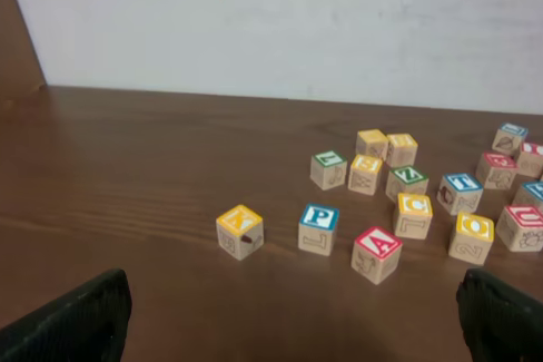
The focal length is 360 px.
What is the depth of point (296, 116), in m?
0.569
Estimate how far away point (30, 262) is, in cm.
31.3
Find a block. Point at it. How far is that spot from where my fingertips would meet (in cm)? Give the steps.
Where the fingertips would meet: pixel (287, 290), depth ≈ 9.5 cm
Block: pixel (377, 253), depth ≈ 28.7 cm
Forward = object depth − fingertip depth = 28.7 − 9.5 = 19.2 cm
Right of the fingertips ≈ 7.0 cm
Down from the fingertips ≈ 3.9 cm
Total distance = √(forward² + right² + down²) = √(19.2² + 7.0² + 3.9²) = 20.8 cm
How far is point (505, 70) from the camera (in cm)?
55.9
